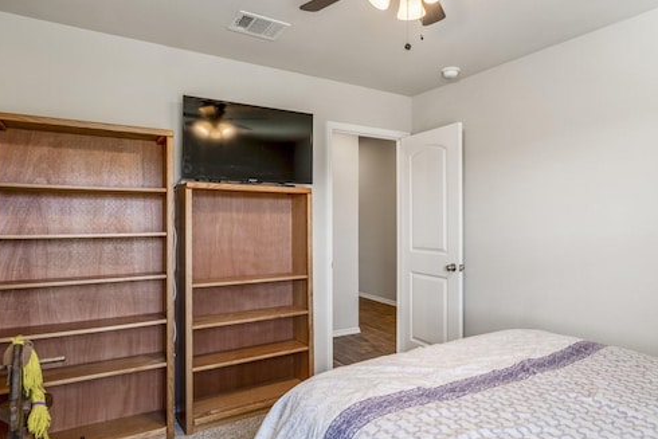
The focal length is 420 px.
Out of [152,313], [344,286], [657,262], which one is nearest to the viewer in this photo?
[657,262]

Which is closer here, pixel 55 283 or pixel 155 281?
pixel 55 283

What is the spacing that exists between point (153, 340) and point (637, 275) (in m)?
2.96

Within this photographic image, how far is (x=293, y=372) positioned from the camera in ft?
10.9

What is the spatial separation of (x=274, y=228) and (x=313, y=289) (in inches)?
22.2

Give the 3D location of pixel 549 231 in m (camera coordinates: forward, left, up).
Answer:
(2.72, -1.48, -0.08)

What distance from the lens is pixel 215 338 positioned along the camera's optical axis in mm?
3049

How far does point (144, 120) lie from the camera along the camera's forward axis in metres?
2.87

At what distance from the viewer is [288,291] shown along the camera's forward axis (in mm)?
3324

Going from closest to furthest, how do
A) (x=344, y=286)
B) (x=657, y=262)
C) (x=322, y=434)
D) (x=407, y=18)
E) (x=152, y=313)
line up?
(x=322, y=434), (x=407, y=18), (x=657, y=262), (x=152, y=313), (x=344, y=286)

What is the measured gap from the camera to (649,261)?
2195 mm

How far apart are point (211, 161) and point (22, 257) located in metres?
1.18

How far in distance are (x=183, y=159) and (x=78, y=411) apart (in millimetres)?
1649

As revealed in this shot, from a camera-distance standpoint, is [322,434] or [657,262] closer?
[322,434]

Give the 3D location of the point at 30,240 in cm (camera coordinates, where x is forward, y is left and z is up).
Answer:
(253, 169, -12)

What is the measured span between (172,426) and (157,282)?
88 centimetres

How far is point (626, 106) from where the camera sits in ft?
7.55

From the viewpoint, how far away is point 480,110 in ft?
10.7

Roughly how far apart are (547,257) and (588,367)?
1.14m

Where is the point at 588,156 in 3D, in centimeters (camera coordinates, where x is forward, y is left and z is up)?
(249, -160, 39)

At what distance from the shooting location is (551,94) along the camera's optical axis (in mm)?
2718

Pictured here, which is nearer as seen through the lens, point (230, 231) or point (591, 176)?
point (591, 176)

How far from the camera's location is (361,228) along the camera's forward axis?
7.18 meters
